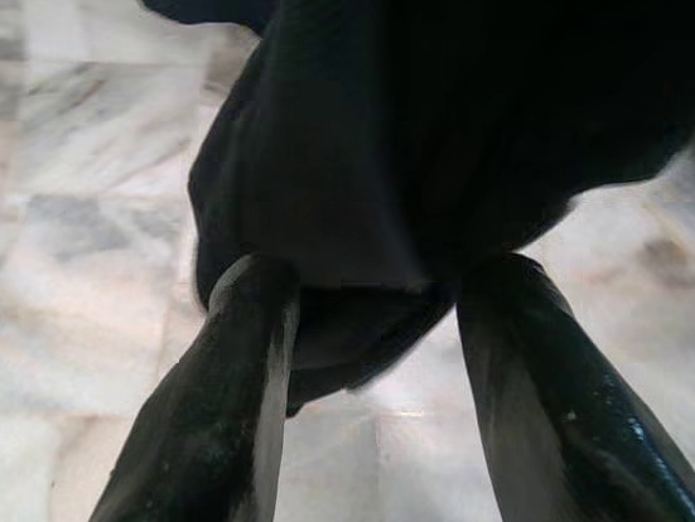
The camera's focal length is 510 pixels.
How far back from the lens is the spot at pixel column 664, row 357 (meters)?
0.789
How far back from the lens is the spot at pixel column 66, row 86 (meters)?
0.920
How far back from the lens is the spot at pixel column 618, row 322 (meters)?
0.806
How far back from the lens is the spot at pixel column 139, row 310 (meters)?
0.746
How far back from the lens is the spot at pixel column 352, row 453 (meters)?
0.679
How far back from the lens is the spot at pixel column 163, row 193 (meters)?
0.835
